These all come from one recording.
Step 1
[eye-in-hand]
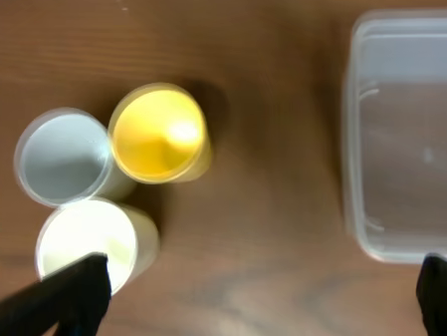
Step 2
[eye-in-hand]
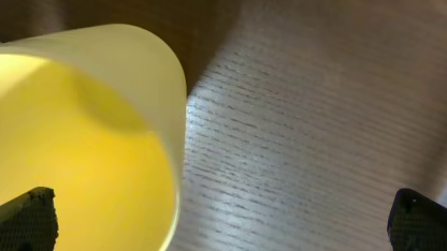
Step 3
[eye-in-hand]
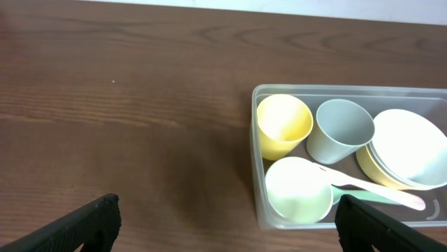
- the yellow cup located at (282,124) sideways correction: 9 centimeters to the right
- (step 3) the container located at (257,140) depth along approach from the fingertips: 16 centimeters
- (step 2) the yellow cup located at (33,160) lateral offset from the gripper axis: 7 centimeters to the left
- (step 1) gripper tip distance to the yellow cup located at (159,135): 25 centimeters
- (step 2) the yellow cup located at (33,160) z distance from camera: 13 centimeters
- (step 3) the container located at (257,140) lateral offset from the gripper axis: 4 centimeters to the right
